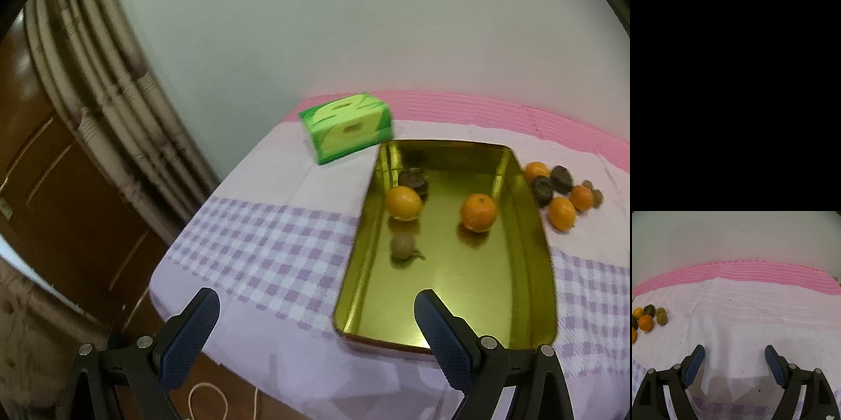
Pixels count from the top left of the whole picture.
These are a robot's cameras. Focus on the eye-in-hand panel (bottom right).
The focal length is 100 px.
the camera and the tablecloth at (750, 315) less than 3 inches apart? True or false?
False.

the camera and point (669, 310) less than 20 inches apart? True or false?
True.

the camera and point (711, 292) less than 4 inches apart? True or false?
False.

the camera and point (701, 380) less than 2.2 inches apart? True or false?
False.

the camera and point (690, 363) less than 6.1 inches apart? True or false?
True.

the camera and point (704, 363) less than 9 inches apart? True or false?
True.

